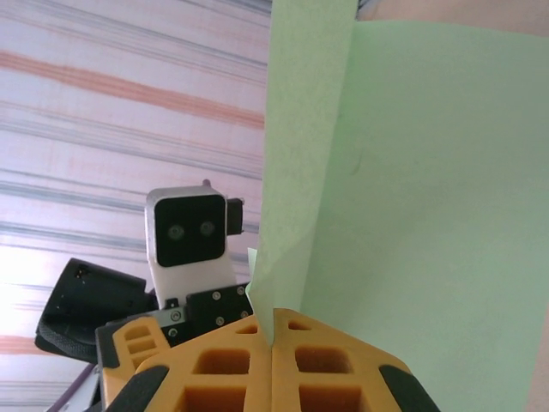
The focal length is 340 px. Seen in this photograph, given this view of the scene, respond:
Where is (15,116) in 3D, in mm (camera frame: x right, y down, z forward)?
(-451, -153, 586)

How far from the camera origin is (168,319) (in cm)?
18.9

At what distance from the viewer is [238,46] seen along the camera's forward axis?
25.94 inches

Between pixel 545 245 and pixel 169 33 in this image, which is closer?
pixel 545 245

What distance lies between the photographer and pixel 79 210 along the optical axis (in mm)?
632

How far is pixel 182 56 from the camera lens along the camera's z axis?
63.8cm

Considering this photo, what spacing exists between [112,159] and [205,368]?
2.107 ft

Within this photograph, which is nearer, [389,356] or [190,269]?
[389,356]

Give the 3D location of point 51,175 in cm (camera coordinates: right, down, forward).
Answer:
(-40.3, -5.2, 61.3)

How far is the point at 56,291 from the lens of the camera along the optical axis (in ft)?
0.744

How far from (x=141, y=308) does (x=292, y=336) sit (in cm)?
20.3

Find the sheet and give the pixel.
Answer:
[429, 172]

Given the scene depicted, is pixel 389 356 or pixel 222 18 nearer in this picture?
pixel 389 356

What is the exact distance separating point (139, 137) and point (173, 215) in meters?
0.509

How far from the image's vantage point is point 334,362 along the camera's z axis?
0.073 meters

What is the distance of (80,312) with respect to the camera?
0.758 ft

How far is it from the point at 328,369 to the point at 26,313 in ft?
2.486

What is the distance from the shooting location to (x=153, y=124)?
64.2cm
